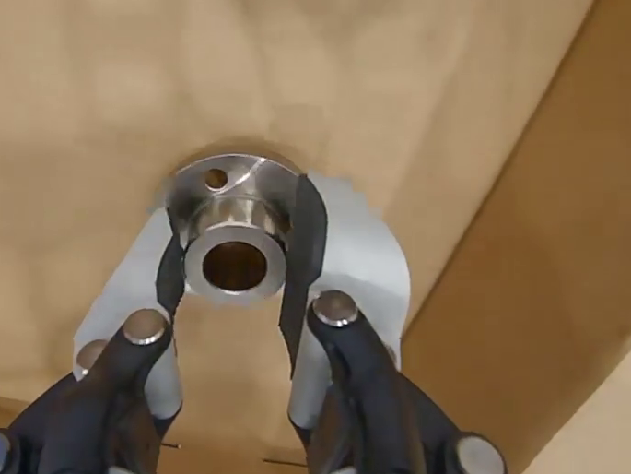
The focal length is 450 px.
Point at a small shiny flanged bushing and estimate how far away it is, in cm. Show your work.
Pixel: (229, 259)
Opposite edges: (217, 302), (236, 154)
Apparent size = √((236 − 217)² + (302 − 154)²) = 149 px
True size ≈ 4.3 cm
Distance = focal length × true size / apparent size = 450 × 4.3 / 149 = 13.0 cm
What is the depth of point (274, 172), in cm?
13.5
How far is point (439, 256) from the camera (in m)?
0.166
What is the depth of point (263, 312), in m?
0.171
